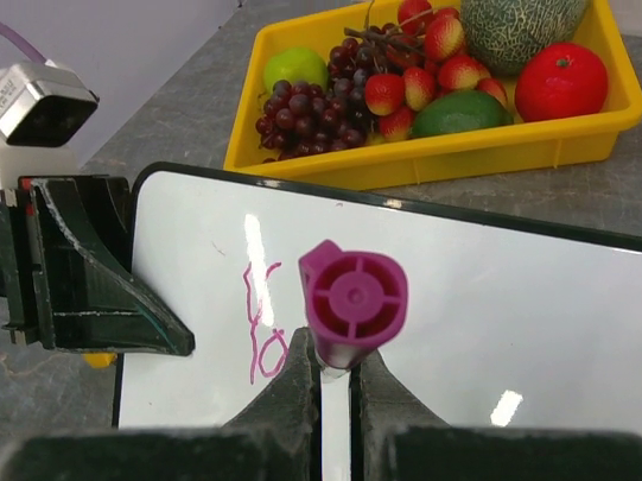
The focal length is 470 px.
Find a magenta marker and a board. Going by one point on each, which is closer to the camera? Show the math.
Magenta marker: at (355, 290), depth: about 6.4 cm
Board: at (542, 326), depth: about 19.0 cm
Compare the depths: 6.4 < 19.0
Closer: magenta marker
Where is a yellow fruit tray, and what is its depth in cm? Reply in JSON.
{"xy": [521, 145], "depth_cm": 39.9}
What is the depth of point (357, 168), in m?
0.436
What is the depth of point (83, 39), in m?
0.639
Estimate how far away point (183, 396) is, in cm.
28.1
